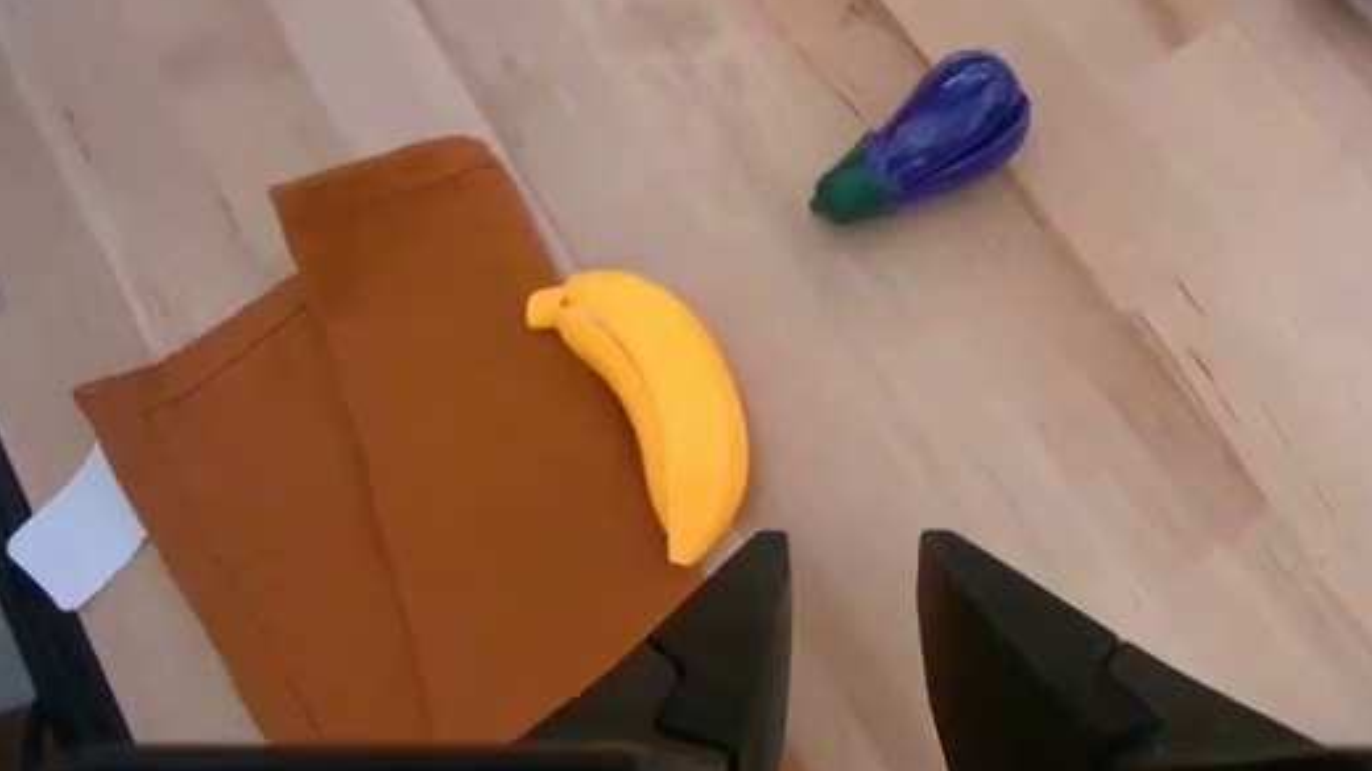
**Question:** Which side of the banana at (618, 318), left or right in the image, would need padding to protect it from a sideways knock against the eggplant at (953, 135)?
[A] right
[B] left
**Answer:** [A] right

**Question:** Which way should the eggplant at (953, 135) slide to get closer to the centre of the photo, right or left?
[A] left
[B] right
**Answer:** [A] left

